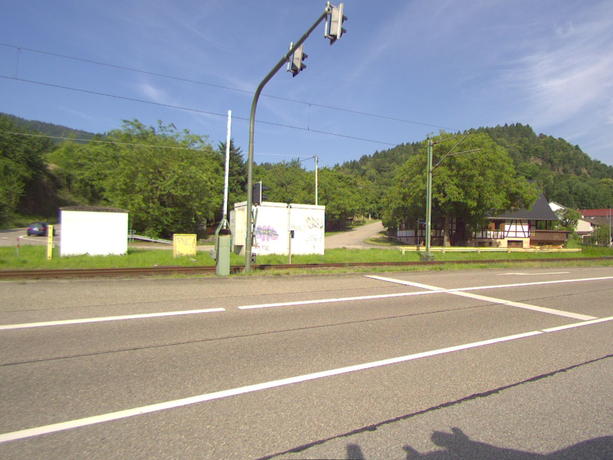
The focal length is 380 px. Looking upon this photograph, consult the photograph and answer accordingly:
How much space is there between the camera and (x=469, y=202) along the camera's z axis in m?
38.0

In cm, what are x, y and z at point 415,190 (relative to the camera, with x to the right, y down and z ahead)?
(1080, -373, 3673)

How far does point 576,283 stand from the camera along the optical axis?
1142cm

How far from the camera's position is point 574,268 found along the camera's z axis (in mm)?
16423

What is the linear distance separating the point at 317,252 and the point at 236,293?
1474cm

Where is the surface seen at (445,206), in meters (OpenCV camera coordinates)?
(14.88, -2.42, 39.53)

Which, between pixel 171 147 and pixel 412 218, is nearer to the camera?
pixel 171 147

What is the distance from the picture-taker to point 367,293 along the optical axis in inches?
343

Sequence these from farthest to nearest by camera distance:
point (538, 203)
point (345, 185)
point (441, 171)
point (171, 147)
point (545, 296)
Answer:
point (345, 185)
point (538, 203)
point (171, 147)
point (441, 171)
point (545, 296)

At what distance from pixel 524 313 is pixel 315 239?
1691cm

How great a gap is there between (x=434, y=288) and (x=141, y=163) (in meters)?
35.1

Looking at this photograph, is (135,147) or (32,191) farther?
(32,191)

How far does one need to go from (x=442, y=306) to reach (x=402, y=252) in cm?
1814

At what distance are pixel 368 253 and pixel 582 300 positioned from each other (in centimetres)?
1613

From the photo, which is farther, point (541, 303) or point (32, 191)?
point (32, 191)

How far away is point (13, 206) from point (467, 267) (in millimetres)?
76600

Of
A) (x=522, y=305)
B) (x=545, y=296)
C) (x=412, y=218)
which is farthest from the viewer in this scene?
(x=412, y=218)

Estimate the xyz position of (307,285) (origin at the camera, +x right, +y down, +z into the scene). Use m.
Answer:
(0.05, 1.38, 9.71)

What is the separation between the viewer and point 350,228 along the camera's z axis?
70.3 meters

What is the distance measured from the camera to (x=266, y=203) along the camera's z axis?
861 inches

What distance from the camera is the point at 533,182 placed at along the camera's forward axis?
39497 millimetres

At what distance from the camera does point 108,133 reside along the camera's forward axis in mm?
38916

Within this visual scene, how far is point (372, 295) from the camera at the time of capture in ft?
27.7
